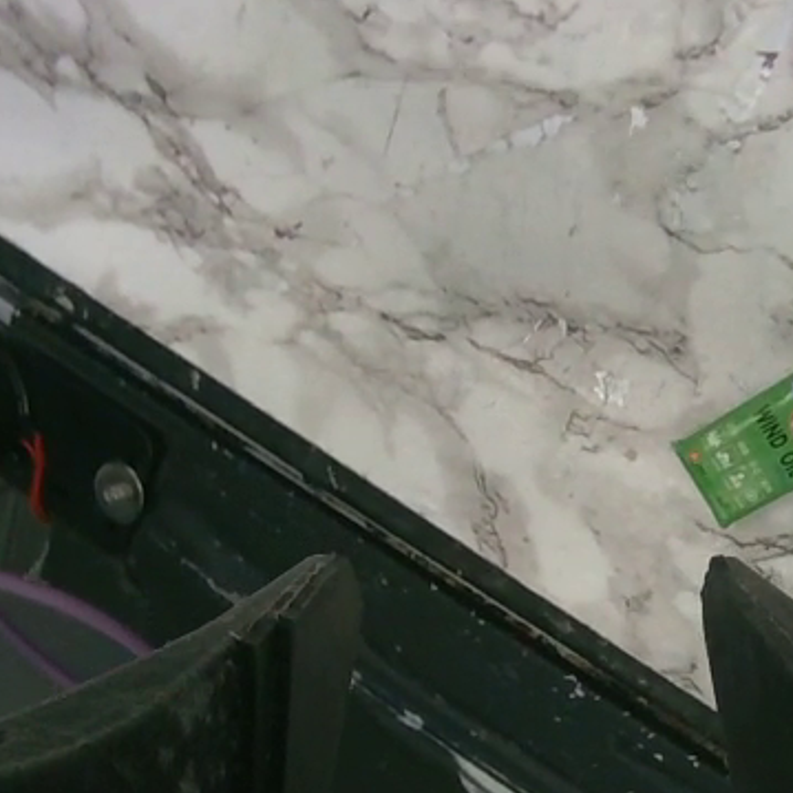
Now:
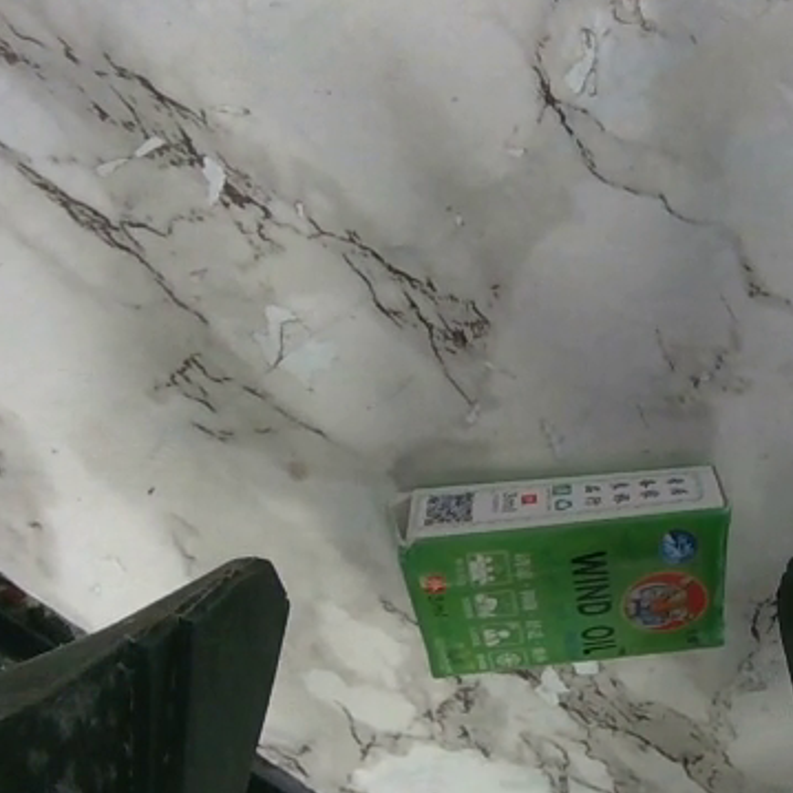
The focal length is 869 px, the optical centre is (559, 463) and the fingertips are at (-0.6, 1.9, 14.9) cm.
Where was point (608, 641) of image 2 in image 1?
out of view
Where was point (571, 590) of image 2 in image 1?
[761, 433]
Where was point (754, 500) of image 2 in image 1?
out of view
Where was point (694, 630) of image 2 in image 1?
out of view
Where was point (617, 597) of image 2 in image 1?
[787, 429]
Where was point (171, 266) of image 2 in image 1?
[555, 371]
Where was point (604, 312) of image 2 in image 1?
[732, 308]
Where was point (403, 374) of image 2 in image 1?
[660, 380]
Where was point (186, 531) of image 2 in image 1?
[591, 514]
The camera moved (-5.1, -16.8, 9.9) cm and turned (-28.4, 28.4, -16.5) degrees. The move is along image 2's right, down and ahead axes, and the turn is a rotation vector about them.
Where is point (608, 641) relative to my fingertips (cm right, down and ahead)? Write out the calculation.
Same point in image 1: out of view, so can't triangulate
Depth by eye ≈ 15.8 cm
Right of the camera = (x - centre x) * depth / focal length = (608 - 559) * 15.8 / 869 = 0.9 cm
Down from the camera = (y - centre y) * depth / focal length = (641 - 463) * 15.8 / 869 = 3.2 cm
From the fingertips = (right, down, depth) - fingertips = (0.9, 3.2, 15.8) - (-0.6, 1.9, 14.9) = (1.5, 1.3, 0.9) cm
Is that point where the fingertips would close? maybe
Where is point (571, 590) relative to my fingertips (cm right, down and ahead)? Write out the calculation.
Same point in image 1: (761, 433)
Lens distortion: small
Without the rotation = (761, 433) rotated by (28.4, -28.4, 16.5) degrees = (387, -48)
Disparity in y = -48 - 590 = -638 px
Pixels from centre = -48 - 463 = -511 px
Depth = (focal length * move down - pixels from centre * move ahead) / disparity = (869 * (-16.8) - (-511) * 9.9) / (-638) = (-14599.2 - (-5058.9)) / (-638) = -9540.3 / (-638) = 15.0 cm
Right of the camera = (x - centre x) * depth / focal length = (571 - 559) * 15.0 / 869 = 0.2 cm
Down from the camera = (y - centre y) * depth / focal length = (590 - 463) * 15.0 / 869 = 2.2 cm
From the fingertips = (right, down, depth) - fingertips = (0.2, 2.2, 15.0) - (-0.6, 1.9, 14.9) = (0.8, 0.3, 0.1) cm
Is that point where the fingertips would close? yes
